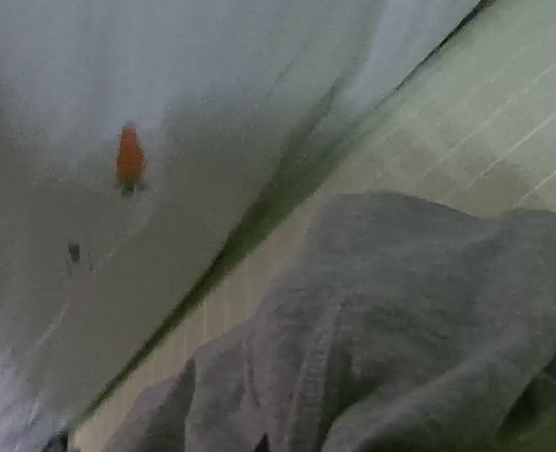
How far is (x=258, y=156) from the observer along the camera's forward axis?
49.7cm

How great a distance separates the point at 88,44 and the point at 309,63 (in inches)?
7.94

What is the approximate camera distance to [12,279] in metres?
0.521

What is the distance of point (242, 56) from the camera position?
16.70 inches

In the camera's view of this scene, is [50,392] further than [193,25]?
Yes

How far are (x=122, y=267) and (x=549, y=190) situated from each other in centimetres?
44.4

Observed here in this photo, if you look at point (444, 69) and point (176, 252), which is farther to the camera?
point (176, 252)

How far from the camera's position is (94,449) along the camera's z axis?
24.85 inches

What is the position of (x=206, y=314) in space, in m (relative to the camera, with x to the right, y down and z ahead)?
(-0.079, 0.096, 0.534)

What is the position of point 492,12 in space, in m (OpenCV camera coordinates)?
(0.208, -0.229, 0.436)

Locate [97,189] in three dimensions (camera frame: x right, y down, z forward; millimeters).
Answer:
(-179, -42, 467)

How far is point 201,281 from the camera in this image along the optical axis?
59.6 cm

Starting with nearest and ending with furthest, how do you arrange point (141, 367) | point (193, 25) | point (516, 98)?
1. point (516, 98)
2. point (193, 25)
3. point (141, 367)

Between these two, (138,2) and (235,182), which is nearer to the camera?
(138,2)

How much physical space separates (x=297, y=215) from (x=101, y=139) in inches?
7.93

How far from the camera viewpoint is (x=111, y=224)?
49.8cm

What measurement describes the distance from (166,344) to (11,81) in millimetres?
365

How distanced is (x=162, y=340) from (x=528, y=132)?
488mm

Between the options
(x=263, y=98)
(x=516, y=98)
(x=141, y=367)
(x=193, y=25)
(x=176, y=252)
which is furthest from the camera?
(x=141, y=367)

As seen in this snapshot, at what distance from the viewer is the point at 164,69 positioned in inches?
16.14

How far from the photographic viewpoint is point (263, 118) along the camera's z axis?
473 millimetres

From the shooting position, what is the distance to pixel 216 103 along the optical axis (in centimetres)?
44.5

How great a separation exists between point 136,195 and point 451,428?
44.2cm
